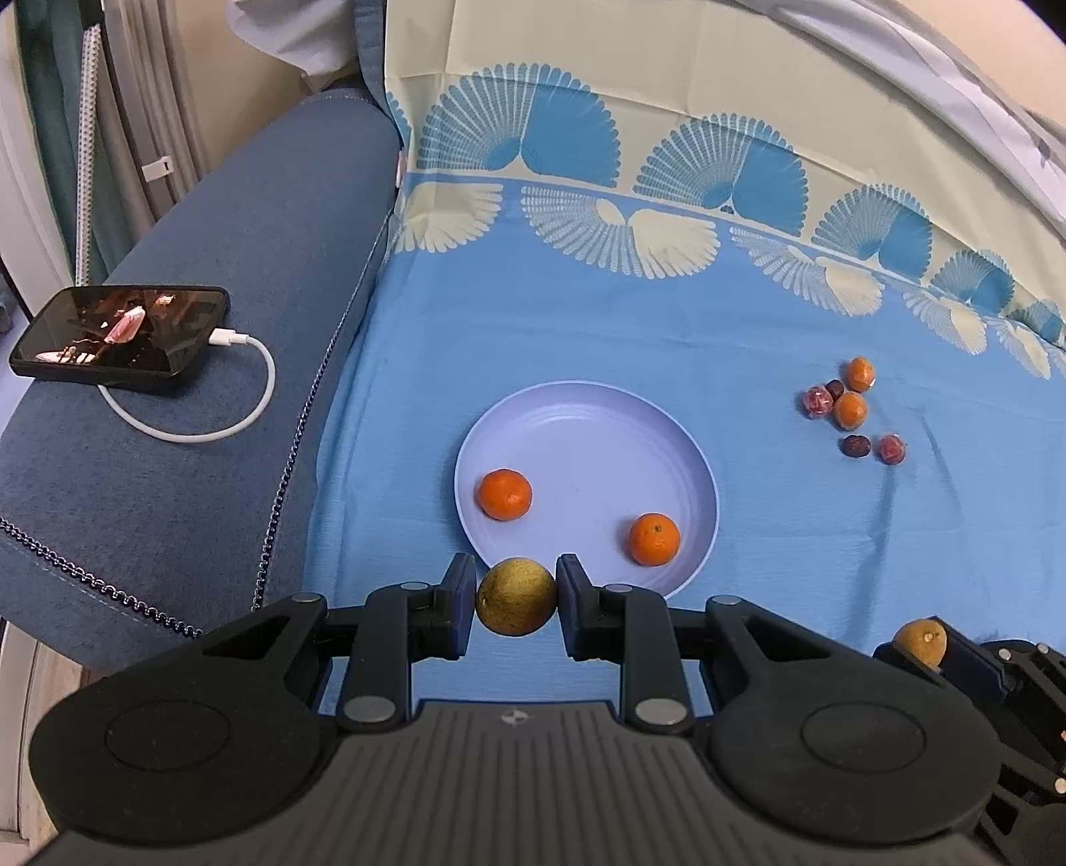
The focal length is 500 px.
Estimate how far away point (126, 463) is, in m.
0.20
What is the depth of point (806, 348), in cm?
51.0
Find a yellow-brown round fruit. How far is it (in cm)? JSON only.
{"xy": [514, 603], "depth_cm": 12.9}
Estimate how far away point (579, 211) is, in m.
0.61
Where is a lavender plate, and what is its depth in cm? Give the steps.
Position in the image: (599, 426)
Edge pixels: (457, 459), (718, 505)
Apparent size = sqrt((718 - 457)^2 + (505 - 459)^2) = 265 px
Physical size ≈ 20.2 cm
Distance from the camera = focal length * physical size / apparent size = 500 * 20.2 / 265 = 38.1 cm
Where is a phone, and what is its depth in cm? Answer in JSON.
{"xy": [120, 340], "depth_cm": 21.3}
